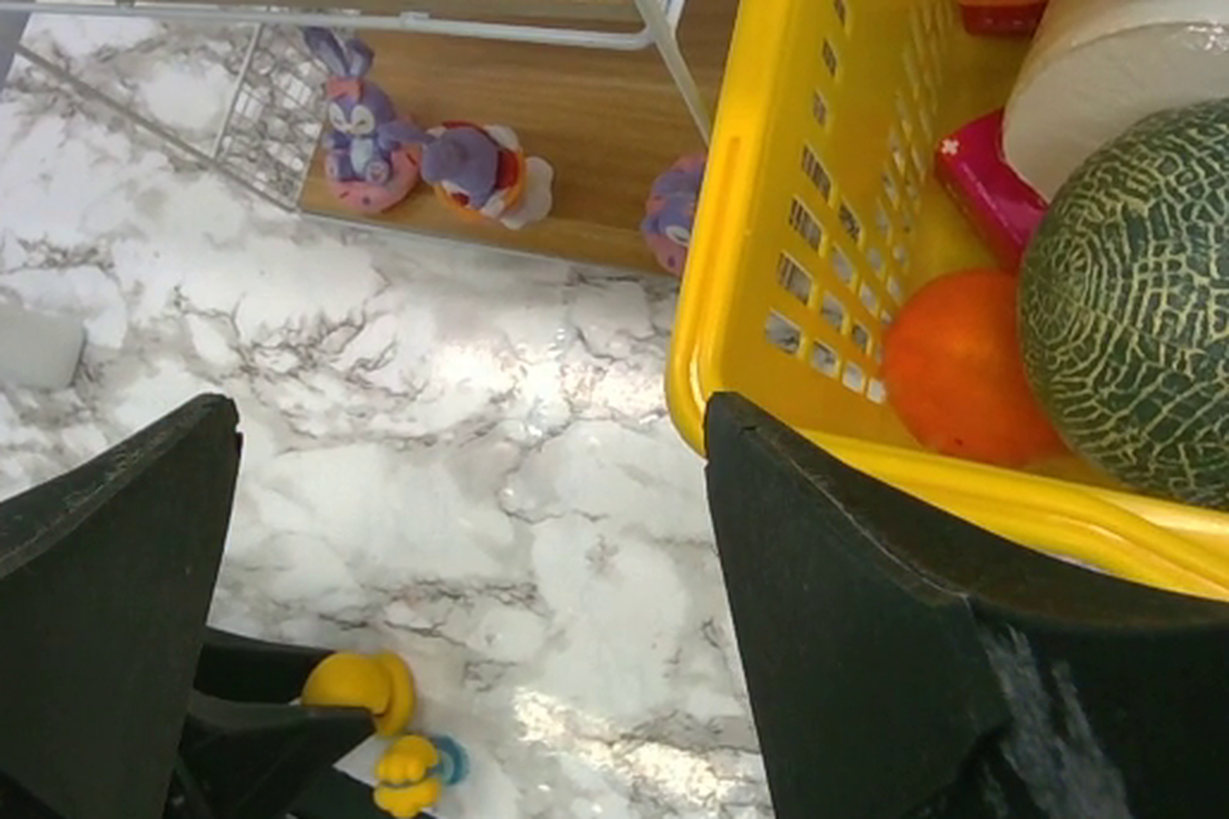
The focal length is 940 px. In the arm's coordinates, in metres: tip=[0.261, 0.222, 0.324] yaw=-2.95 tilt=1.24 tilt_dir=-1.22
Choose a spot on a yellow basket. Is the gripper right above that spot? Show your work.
Yellow basket: pixel (824, 220)
Where the gripper would land: (775, 542)
Gap right in the picture ≈ 0.049 m
Gap up in the picture ≈ 0.075 m
Picture right, in the arm's axes = (cos(yaw), sin(yaw)) = (cos(-2.95), sin(-2.95)) = (-0.982, -0.190)
Picture up, in the arm's axes = (-sin(yaw), cos(yaw)) = (0.190, -0.982)
Move = gap right × picture right + gap up × picture up = 0.049 × (-0.982, -0.190) + 0.075 × (0.190, -0.982) = (-0.034, -0.083) m
Target = tip + move = (0.261, 0.222) + (-0.034, -0.083) = (0.227, 0.139) m
Distance to move = √((-0.034)² + (-0.083)²) = 0.090 m
Lined up (within 0.02 m)? 0.090 ≥ 0.02, so no
